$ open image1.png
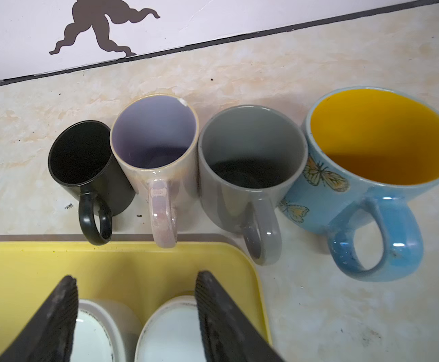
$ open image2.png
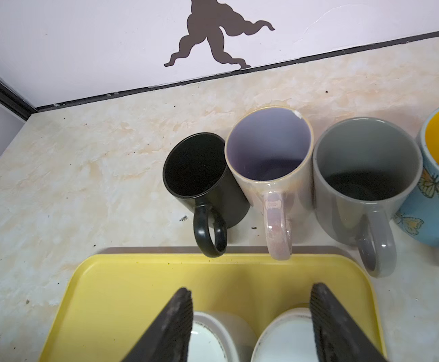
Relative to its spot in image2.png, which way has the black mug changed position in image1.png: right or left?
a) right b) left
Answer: b
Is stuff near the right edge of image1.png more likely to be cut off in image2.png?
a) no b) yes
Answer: b
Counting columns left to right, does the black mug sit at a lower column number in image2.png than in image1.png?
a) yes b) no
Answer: b
